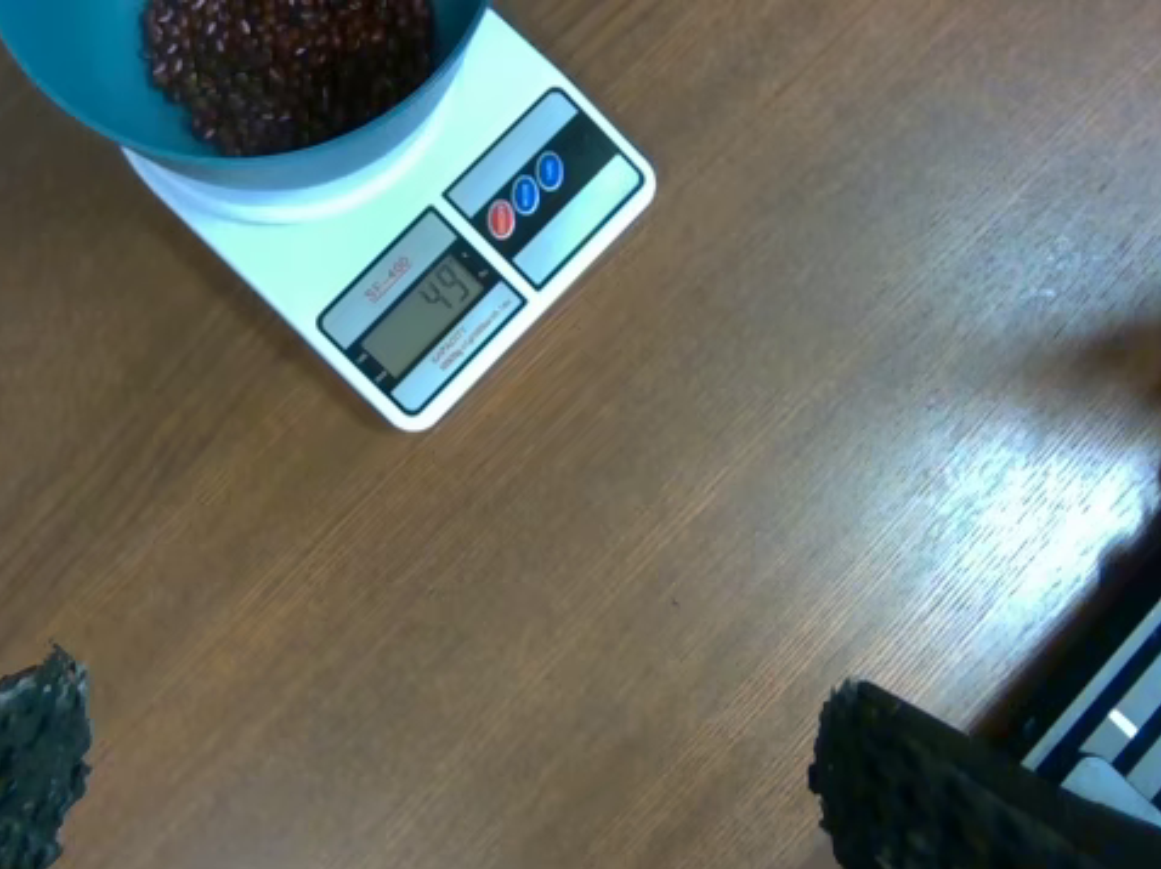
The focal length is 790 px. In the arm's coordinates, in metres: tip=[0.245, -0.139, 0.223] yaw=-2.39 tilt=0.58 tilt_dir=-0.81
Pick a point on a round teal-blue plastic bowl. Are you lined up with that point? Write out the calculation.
Round teal-blue plastic bowl: pixel (71, 37)
Where the gripper would land: (464, 590)
Gap right in the picture ≈ -0.137 m
Gap up in the picture ≈ 0.191 m
Picture right, in the arm's axes = (cos(yaw), sin(yaw)) = (cos(-2.39), sin(-2.39)) = (-0.731, -0.683)
Picture up, in the arm's axes = (-sin(yaw), cos(yaw)) = (0.683, -0.731)
Move = gap right × picture right + gap up × picture up = -0.137 × (-0.731, -0.683) + 0.191 × (0.683, -0.731) = (0.231, -0.046) m
Target = tip + move = (0.245, -0.139) + (0.231, -0.046) = (0.476, -0.185) m
Distance to move = √(0.231² + (-0.046)²) = 0.236 m
Lined up (within 0.02 m)? 0.236 ≥ 0.02, so no
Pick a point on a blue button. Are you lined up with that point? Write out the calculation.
Blue button: pixel (547, 168)
Where the gripper would land: (464, 590)
Gap right in the picture ≈ 0.033 m
Gap up in the picture ≈ 0.173 m
Picture right, in the arm's axes = (cos(yaw), sin(yaw)) = (cos(-2.39), sin(-2.39)) = (-0.731, -0.683)
Picture up, in the arm's axes = (-sin(yaw), cos(yaw)) = (0.683, -0.731)
Move = gap right × picture right + gap up × picture up = 0.033 × (-0.731, -0.683) + 0.173 × (0.683, -0.731) = (0.094, -0.149) m
Target = tip + move = (0.245, -0.139) + (0.094, -0.149) = (0.339, -0.288) m
Distance to move = √(0.094² + (-0.149)²) = 0.176 m
Lined up (within 0.02 m)? 0.176 ≥ 0.02, so no
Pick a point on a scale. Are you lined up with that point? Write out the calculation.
Scale: pixel (418, 256)
Where the gripper would land: (464, 590)
Gap right in the picture ≈ -0.019 m
Gap up in the picture ≈ 0.134 m
Picture right, in the arm's axes = (cos(yaw), sin(yaw)) = (cos(-2.39), sin(-2.39)) = (-0.731, -0.683)
Picture up, in the arm's axes = (-sin(yaw), cos(yaw)) = (0.683, -0.731)
Move = gap right × picture right + gap up × picture up = -0.019 × (-0.731, -0.683) + 0.134 × (0.683, -0.731) = (0.105, -0.085) m
Target = tip + move = (0.245, -0.139) + (0.105, -0.085) = (0.350, -0.224) m
Distance to move = √(0.105² + (-0.085)²) = 0.135 m
Lined up (within 0.02 m)? 0.135 ≥ 0.02, so no
